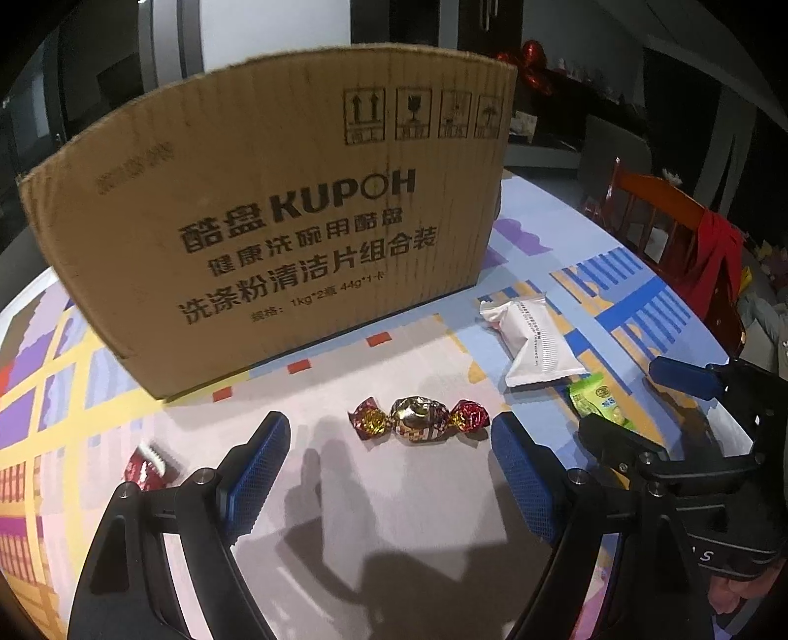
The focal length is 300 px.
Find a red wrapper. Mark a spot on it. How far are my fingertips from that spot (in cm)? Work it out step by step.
Where the fingertips would meet: at (390, 413), depth ≈ 13.1 cm
Red wrapper: at (469, 416), depth ≈ 13.4 cm
Ahead = object depth − fingertip depth = 13.4 − 13.1 = 0.3 cm
Right of the fingertips ≈ 3.7 cm
Down from the fingertips ≈ 0.3 cm
Straight-line distance = √(ahead² + right² + down²) = √(0.3² + 3.7² + 0.3²) = 3.7 cm
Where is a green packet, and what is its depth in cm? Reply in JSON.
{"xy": [589, 394], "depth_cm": 14.3}
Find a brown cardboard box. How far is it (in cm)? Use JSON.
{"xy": [255, 209], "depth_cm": 10.2}
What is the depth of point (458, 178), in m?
0.13
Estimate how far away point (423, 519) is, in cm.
11.6
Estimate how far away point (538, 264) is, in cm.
23.6
